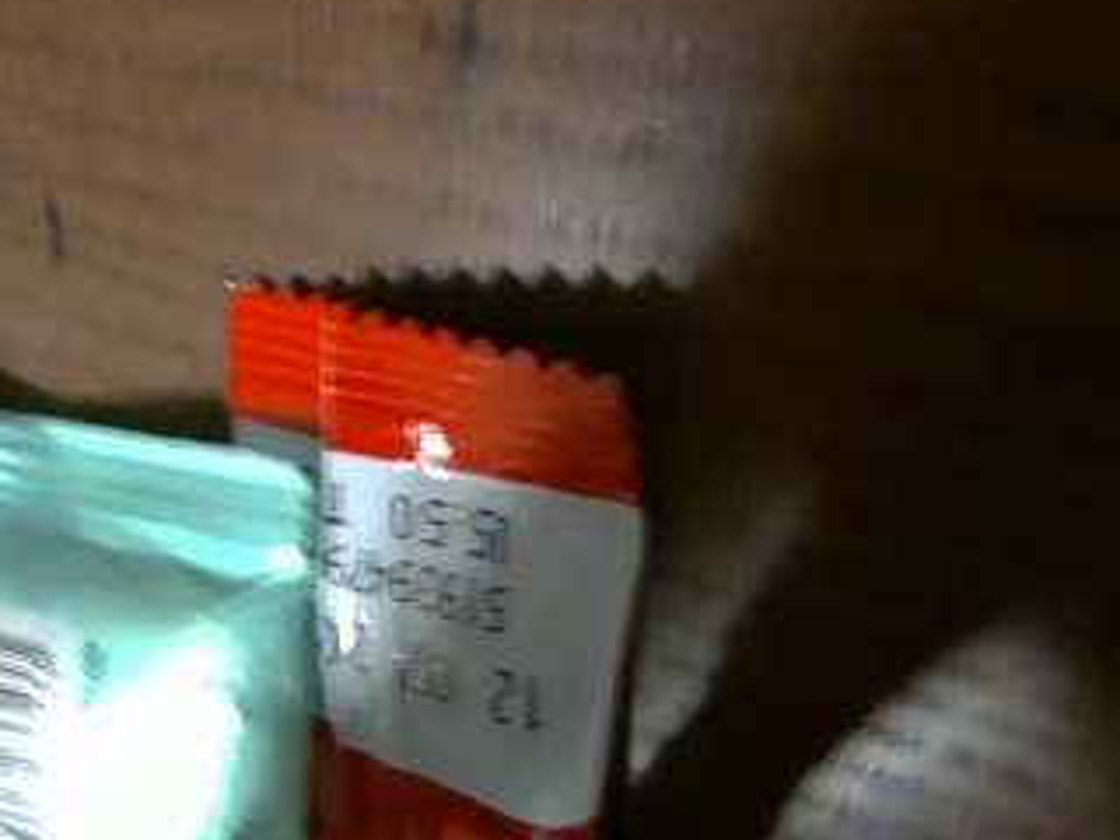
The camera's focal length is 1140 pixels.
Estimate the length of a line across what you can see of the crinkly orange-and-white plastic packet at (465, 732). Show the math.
Real size ≈ 2.1 cm
Edge pixels: (334, 742), (614, 722)
Size in the image = √((614 - 334)² + (742 - 722)²) = 281 px
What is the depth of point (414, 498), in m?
0.07
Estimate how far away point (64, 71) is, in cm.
8.1
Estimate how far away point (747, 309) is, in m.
0.07
